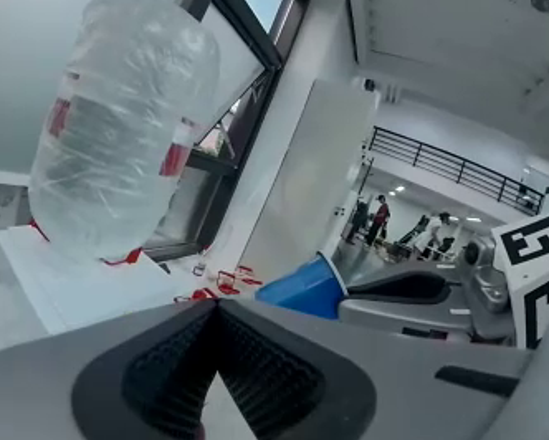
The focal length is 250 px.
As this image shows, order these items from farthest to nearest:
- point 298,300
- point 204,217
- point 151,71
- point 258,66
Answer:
point 204,217 → point 258,66 → point 151,71 → point 298,300

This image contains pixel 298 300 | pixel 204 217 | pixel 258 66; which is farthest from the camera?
pixel 204 217

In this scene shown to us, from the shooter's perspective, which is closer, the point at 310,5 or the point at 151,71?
the point at 151,71

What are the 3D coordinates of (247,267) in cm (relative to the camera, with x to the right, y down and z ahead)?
(-17.7, 31.9, 168.6)

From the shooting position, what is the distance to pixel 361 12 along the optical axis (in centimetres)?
168.6

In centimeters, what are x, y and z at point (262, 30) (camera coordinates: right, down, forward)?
(-3.0, -110.6, 121.8)

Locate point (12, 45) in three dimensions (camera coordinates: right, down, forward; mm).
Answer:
(-713, -465, 343)

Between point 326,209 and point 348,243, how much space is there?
5336 mm

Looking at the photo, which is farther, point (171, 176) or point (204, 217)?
point (204, 217)

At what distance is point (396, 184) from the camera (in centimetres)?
732.7

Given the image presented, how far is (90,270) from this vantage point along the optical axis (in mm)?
370

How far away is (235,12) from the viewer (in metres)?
0.968

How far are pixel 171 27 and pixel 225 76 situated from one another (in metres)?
1.249

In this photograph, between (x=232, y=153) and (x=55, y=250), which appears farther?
(x=232, y=153)

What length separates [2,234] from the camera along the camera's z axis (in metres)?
0.303

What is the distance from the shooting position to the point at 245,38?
1.198 meters

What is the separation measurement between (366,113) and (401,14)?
4.205ft

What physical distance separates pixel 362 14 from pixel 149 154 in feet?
7.746

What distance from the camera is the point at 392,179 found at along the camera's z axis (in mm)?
7350

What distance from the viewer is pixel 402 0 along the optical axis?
1542 millimetres

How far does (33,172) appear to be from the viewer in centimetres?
26.7

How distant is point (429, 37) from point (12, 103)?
3012 millimetres

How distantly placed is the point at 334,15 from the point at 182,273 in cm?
208.5
